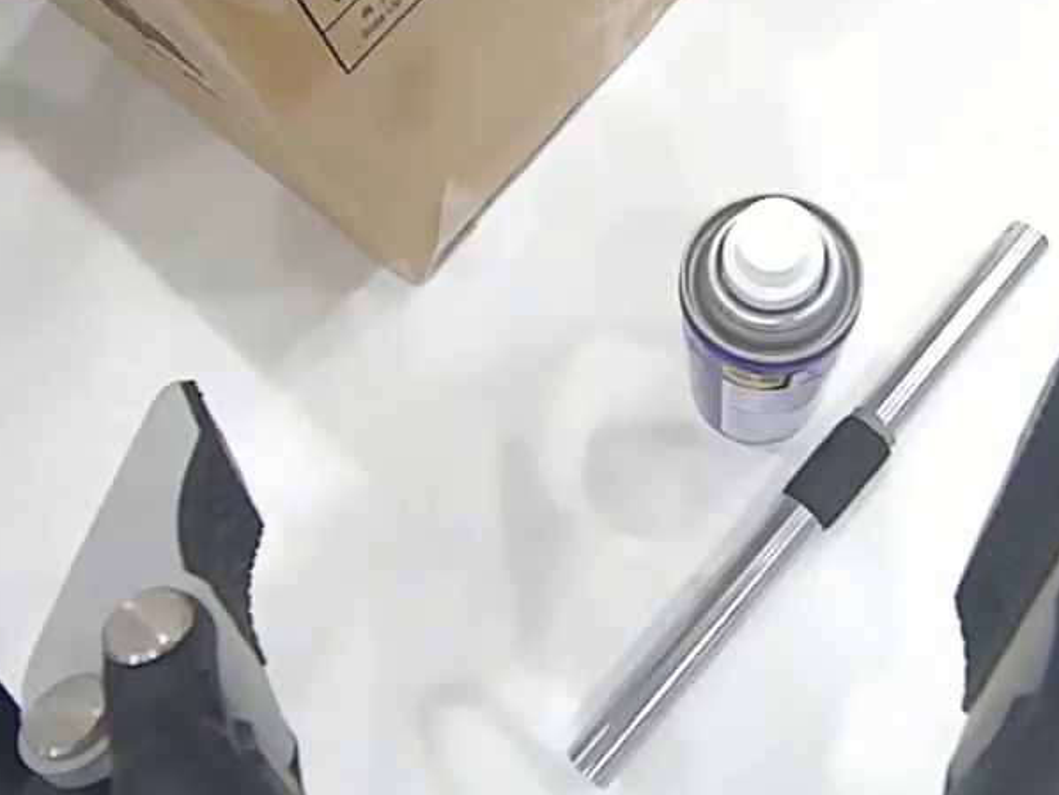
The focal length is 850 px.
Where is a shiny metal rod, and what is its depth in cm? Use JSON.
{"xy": [645, 698], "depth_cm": 25.4}
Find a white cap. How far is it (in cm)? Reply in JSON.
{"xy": [771, 250], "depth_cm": 19.0}
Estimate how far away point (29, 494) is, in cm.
30.4
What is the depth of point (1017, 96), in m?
0.313
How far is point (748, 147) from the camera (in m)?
0.319
